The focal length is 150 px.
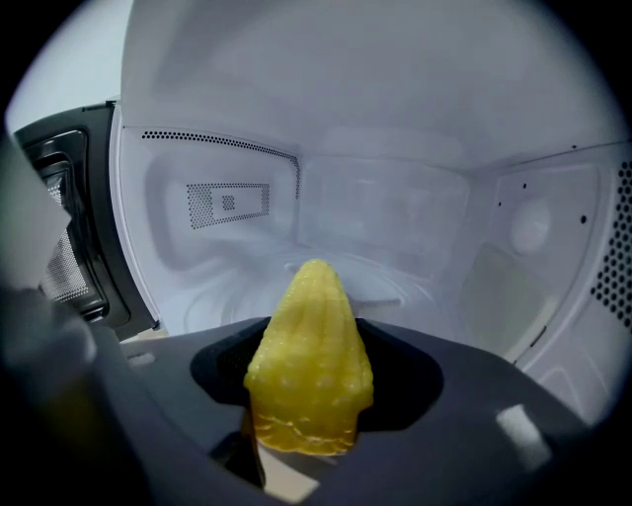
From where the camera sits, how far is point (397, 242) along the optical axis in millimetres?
223

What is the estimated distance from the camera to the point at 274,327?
0.072 metres

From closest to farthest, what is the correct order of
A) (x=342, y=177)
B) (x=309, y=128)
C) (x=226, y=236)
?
(x=309, y=128)
(x=226, y=236)
(x=342, y=177)

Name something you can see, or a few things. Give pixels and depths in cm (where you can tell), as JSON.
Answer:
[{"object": "glass turntable", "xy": [395, 288]}, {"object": "yellow corn cob", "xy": [308, 366], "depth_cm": 5.9}]

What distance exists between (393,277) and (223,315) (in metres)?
0.225

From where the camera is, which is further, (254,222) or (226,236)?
(254,222)

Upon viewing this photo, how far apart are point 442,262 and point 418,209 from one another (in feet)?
0.287

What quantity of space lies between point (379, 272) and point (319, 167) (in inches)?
8.13

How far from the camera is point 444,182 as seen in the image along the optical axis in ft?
0.514

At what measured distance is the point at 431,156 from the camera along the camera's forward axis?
0.475 ft

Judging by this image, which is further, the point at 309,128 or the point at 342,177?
the point at 342,177

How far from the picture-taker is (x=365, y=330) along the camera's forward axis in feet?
0.235

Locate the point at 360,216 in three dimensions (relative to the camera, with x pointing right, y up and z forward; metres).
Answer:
(0.073, 0.054, 0.243)

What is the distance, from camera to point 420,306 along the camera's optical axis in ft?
0.521

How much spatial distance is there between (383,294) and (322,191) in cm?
19.9

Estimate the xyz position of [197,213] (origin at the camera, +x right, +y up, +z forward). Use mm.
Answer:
(-149, 43, 151)

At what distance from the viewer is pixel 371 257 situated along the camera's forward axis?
0.815 feet

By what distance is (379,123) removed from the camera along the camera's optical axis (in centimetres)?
12.9
